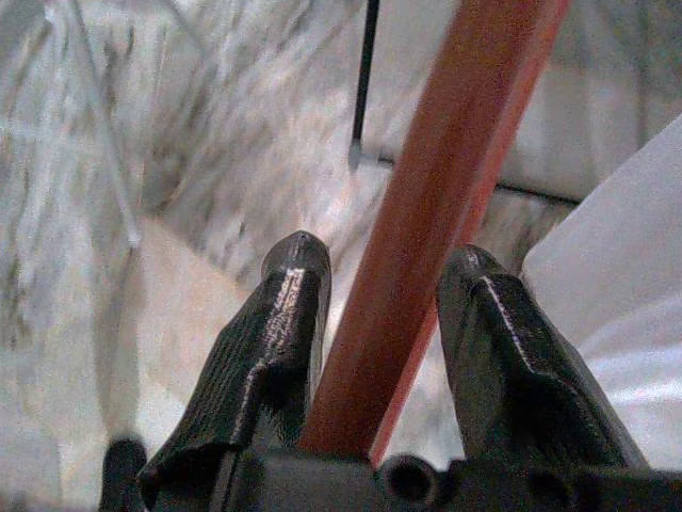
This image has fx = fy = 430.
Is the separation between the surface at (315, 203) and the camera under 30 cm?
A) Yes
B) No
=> B
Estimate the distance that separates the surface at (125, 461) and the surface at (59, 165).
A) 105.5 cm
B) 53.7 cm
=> B
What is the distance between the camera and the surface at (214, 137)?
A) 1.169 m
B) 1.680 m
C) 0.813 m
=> C
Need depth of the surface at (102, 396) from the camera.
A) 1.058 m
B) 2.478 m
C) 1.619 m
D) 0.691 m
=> D
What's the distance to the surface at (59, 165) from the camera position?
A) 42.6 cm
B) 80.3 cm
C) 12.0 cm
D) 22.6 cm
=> B
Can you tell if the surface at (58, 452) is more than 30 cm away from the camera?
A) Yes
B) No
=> A
